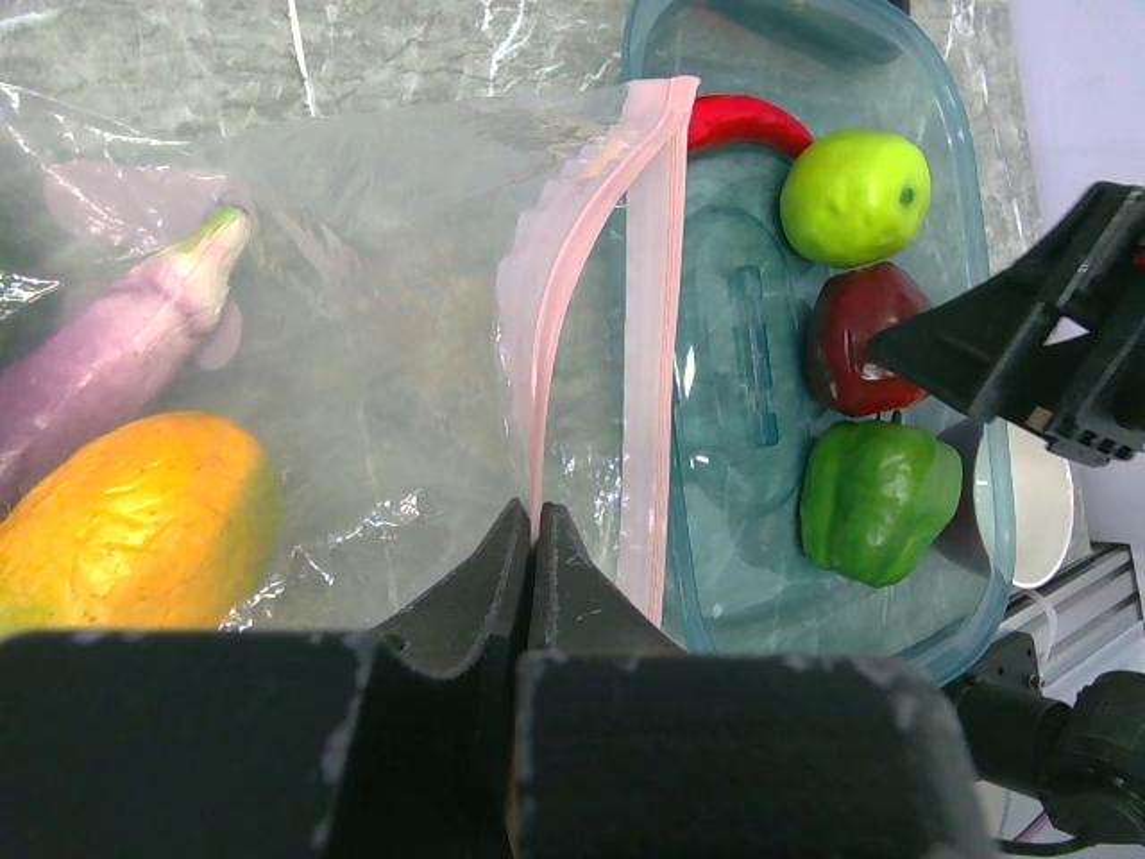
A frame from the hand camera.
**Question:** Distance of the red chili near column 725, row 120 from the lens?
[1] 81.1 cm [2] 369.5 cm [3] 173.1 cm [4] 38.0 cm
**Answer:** 4

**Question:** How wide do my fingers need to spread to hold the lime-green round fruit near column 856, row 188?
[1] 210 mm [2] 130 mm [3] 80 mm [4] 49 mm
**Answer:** 3

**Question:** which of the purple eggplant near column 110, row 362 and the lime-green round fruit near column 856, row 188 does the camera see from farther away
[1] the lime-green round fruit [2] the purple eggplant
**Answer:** 1

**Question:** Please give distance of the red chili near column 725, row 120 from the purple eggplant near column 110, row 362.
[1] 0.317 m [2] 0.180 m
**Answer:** 1

